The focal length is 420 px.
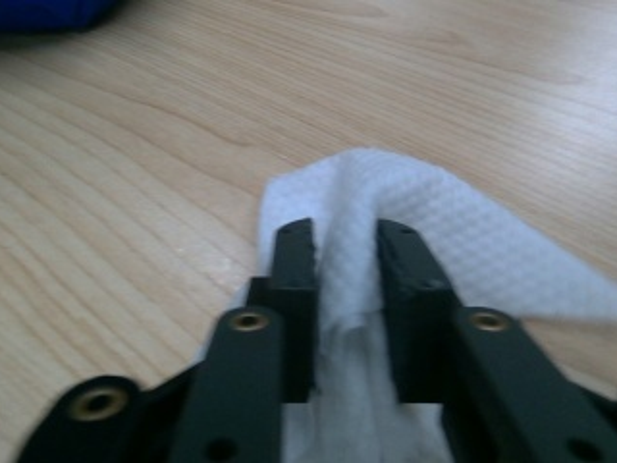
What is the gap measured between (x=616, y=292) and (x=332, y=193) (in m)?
0.07

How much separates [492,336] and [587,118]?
12.2 cm

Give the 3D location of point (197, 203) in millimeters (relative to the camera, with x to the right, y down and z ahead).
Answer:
(-34, -9, 130)

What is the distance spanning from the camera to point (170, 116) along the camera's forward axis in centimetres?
15.1

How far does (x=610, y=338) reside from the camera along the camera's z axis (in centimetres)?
10.5

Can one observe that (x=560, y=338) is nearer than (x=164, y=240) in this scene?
Yes

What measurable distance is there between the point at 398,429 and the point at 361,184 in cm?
5.8

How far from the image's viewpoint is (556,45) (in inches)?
6.67

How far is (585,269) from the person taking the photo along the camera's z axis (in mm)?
98

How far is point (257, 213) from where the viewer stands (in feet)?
0.41

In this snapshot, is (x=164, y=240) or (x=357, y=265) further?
(x=164, y=240)

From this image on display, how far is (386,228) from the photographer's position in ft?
0.31

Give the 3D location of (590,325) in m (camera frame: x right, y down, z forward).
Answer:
(0.066, 0.022, 0.096)

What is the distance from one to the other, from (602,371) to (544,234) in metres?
0.04

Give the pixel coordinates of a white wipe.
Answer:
[423, 232]

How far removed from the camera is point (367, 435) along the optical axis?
8.0 cm

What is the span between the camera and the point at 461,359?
66 millimetres

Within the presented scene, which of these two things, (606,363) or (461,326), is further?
(606,363)
